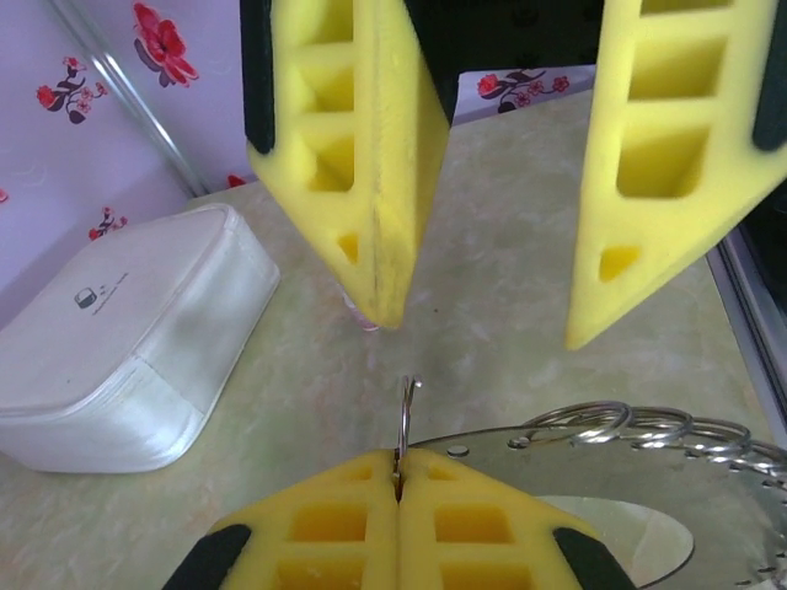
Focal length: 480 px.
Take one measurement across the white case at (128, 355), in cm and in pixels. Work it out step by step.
Actual size ≈ 28.7 cm
Edge pixels: (21, 463), (251, 233)
Apparent size = sqrt((251 - 21)^2 + (463 - 233)^2) = 325 px
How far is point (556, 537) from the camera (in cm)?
6.1
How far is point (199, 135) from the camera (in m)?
0.802
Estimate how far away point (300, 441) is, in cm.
35.3
